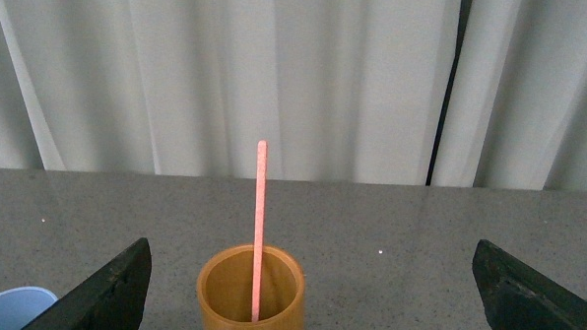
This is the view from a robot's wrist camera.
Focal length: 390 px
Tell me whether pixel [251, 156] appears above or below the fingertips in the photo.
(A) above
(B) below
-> A
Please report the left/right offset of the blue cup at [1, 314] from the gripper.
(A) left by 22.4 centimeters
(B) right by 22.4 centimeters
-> A
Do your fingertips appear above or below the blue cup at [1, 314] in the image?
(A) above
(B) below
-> A
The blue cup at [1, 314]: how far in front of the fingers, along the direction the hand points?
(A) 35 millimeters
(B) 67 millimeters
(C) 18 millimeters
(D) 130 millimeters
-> D
